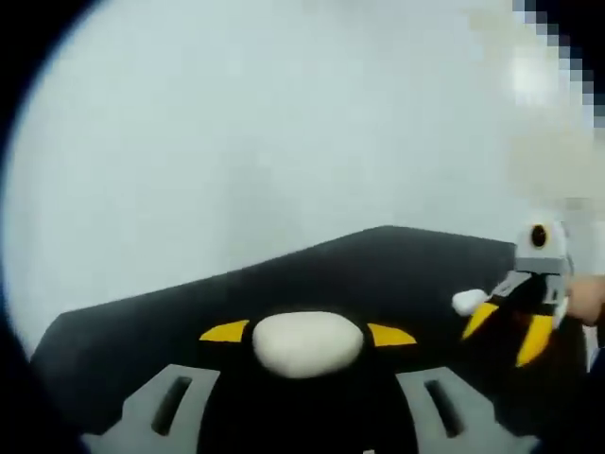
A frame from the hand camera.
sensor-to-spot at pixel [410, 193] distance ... 65.3 centimetres
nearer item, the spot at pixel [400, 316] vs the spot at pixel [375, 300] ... the spot at pixel [400, 316]
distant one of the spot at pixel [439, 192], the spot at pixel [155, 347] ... the spot at pixel [439, 192]
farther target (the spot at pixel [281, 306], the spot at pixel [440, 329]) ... the spot at pixel [281, 306]
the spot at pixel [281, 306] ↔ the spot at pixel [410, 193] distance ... 60.8 centimetres
